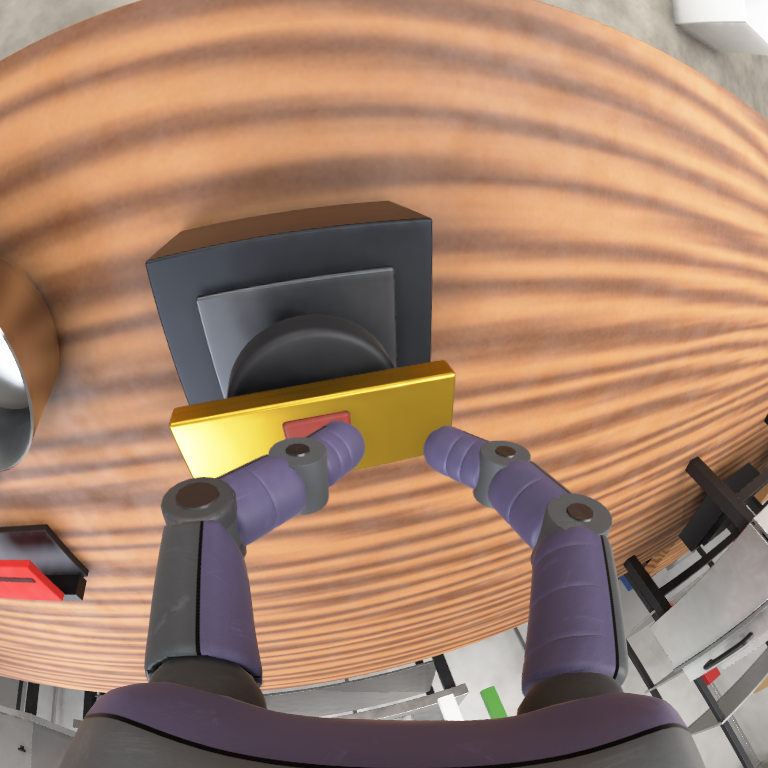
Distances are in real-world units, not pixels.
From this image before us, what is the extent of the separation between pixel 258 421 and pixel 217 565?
99mm

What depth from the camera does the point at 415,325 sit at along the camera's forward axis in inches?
9.39

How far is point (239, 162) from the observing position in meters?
0.23

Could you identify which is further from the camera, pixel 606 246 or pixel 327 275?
pixel 606 246

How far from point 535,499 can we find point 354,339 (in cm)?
11.1

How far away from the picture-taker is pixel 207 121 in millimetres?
210

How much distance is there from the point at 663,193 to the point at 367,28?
353mm

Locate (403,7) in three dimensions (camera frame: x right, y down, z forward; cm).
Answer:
(1.4, -27.4, 19.2)

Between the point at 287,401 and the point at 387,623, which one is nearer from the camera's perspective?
the point at 287,401

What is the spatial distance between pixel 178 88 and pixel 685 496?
128.8 centimetres

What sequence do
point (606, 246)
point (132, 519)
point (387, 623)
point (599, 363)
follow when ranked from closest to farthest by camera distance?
point (606, 246) < point (132, 519) < point (599, 363) < point (387, 623)

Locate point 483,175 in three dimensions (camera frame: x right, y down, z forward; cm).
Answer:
(8.1, -17.0, 28.2)

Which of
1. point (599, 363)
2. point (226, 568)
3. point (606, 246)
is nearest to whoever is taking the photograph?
point (226, 568)

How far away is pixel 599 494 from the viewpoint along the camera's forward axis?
0.62 metres

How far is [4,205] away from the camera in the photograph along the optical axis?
0.18 meters

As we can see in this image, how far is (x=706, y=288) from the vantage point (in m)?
0.42

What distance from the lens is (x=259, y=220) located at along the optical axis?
0.23 m

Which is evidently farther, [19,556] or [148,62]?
[19,556]

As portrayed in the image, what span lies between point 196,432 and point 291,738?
0.14m

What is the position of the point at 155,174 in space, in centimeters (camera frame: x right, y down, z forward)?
(-16.2, -14.9, 21.8)

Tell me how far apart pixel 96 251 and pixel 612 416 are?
0.63 metres

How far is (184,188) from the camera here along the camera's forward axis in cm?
23.1

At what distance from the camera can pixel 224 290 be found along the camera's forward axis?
0.636 ft
